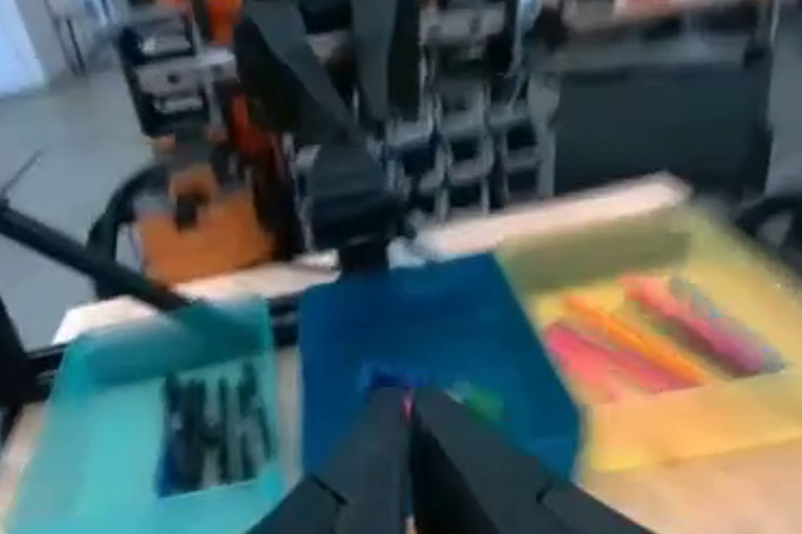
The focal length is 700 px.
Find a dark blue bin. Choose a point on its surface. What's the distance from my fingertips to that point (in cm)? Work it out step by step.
Where the fingertips would meet: at (402, 415), depth ≈ 10.9 cm
Dark blue bin: at (429, 321), depth ≈ 66.1 cm
Forward = object depth - fingertip depth = 66.1 - 10.9 = 55.2 cm
Right of the fingertips ≈ 7.9 cm
Down from the fingertips ≈ 0.5 cm
Total distance = √(forward² + right² + down²) = √(55.2² + 7.9² + 0.5²) = 55.8 cm
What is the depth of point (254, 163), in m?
2.214
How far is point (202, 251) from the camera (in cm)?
225.8
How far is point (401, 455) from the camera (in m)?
0.080
